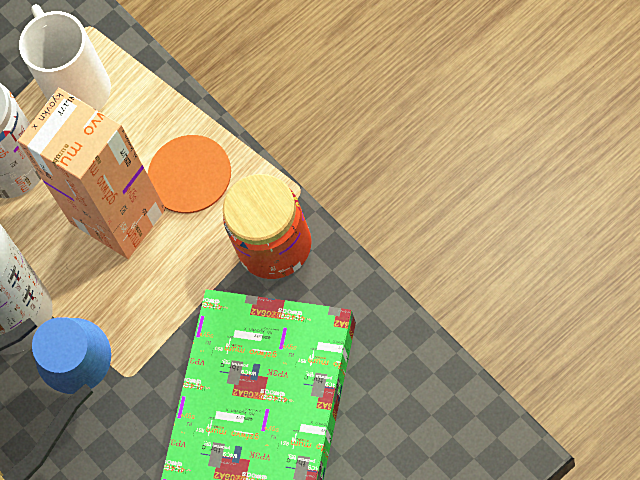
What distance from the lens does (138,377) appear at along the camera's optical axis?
208.8 centimetres

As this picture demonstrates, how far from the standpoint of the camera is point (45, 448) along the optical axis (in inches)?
76.95

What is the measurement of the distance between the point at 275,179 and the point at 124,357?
237 mm

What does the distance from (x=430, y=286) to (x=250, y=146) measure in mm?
964

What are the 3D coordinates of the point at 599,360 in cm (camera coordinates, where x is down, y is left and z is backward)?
(17.0, -39.5, -301.0)

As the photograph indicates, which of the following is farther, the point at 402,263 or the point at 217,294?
the point at 402,263

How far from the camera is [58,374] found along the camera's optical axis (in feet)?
6.367

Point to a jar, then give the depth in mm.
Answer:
[266,226], 2019 mm

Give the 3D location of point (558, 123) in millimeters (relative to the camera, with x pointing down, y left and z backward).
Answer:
(-173, -354, -3159)

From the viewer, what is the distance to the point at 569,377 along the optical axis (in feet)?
9.863

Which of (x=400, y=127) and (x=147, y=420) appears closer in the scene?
(x=147, y=420)

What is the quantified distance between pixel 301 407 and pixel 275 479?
0.074m

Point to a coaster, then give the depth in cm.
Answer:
[190, 173], 216.0 cm

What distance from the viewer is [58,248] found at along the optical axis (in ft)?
7.065

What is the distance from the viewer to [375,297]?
208.4 centimetres

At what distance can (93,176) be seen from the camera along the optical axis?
197.7cm

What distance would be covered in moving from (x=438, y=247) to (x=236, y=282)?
3.386 feet

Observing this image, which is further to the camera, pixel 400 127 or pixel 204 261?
pixel 400 127

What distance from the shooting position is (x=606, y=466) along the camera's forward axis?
2.949m
